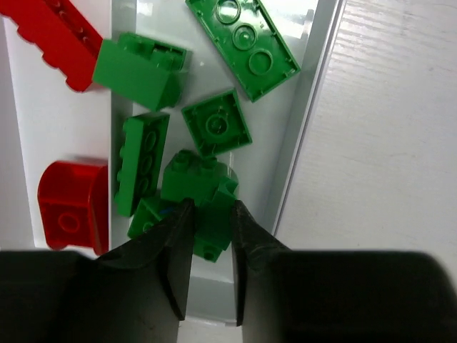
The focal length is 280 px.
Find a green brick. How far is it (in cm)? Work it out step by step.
Position in the image: (240, 28)
Opposite edges: (219, 52), (270, 17)
Size in the image = sqrt((270 - 219)^2 + (52 - 17)^2) = 62 px
Physical size ≈ 3.1 cm
Distance = focal length * physical size / size in the image = 280 * 3.1 / 62 = 14.0 cm
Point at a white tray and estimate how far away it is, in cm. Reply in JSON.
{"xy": [51, 123], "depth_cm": 18.8}
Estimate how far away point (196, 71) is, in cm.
16.9
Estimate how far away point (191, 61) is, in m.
0.17
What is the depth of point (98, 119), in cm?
18.5
